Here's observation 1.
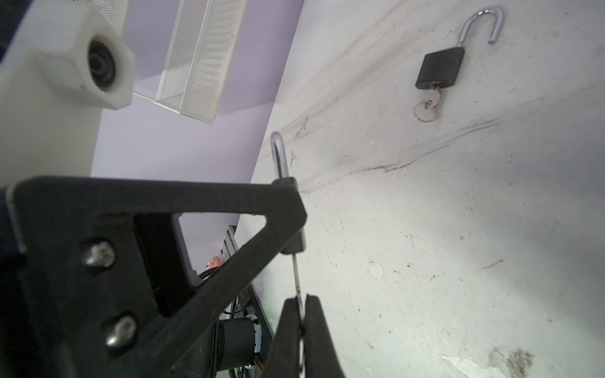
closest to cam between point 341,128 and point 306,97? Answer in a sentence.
Measured from the camera, the closer of point 341,128 and point 306,97 is point 341,128.
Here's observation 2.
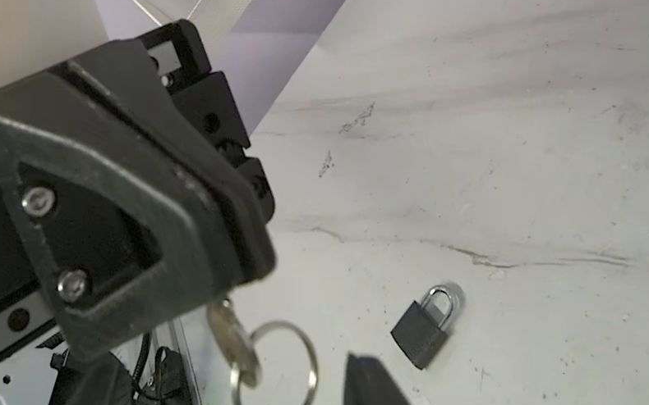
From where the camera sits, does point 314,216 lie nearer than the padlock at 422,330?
no
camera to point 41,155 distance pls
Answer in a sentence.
Point 41,155 lies at roughly 10.8 centimeters from the camera.
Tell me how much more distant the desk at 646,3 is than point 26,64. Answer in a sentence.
The depth of the desk at 646,3 exceeds that of point 26,64 by 26.1 centimeters.
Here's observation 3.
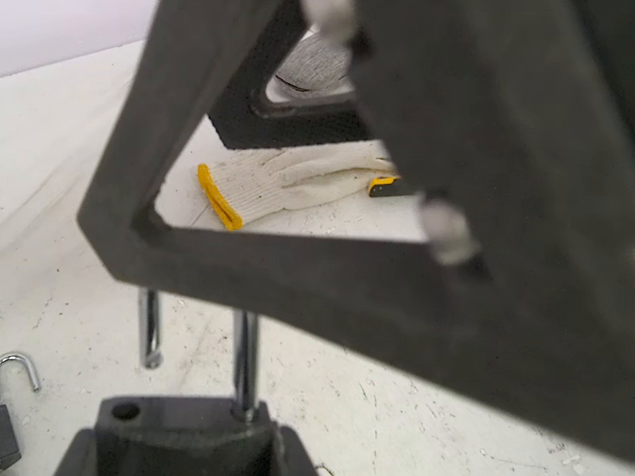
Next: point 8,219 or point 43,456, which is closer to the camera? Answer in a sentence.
Between point 8,219 and point 43,456, the one that comes first in depth is point 43,456.
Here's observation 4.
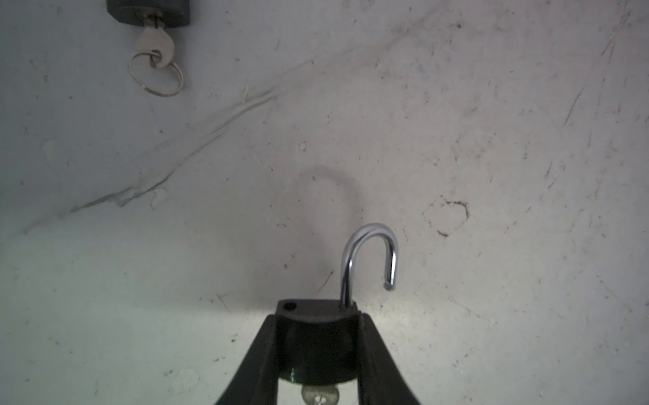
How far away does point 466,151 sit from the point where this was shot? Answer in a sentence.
The camera's distance to point 466,151 comes out to 11.8 centimeters.
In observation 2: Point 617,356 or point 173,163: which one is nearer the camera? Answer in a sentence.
Looking at point 617,356 and point 173,163, what sits nearer the lens is point 173,163.
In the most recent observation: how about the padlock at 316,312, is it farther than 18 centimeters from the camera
no
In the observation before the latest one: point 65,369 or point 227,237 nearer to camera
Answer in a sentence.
Between point 65,369 and point 227,237, the one closer to the camera is point 227,237.
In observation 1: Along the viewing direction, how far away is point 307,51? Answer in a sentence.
From the lens, point 307,51 is about 43.4 centimeters away.
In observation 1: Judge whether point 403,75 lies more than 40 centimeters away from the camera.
no
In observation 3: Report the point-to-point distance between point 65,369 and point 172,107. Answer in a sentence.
Measured in 3D, the distance from point 65,369 to point 172,107 is 27.0 centimeters.
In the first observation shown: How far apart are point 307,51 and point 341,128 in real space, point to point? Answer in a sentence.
The actual distance between point 307,51 and point 341,128 is close to 22.6 centimeters.
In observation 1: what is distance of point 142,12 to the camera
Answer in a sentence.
The camera is separated from point 142,12 by 40.2 centimeters.
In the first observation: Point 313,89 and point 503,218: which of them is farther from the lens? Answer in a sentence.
When point 313,89 and point 503,218 are compared by camera distance, the farther is point 313,89.
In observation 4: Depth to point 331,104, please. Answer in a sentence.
The camera depth at point 331,104 is 11.4 centimeters.
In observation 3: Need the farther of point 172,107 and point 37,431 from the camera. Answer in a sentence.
Between point 172,107 and point 37,431, the more distant from the lens is point 37,431.
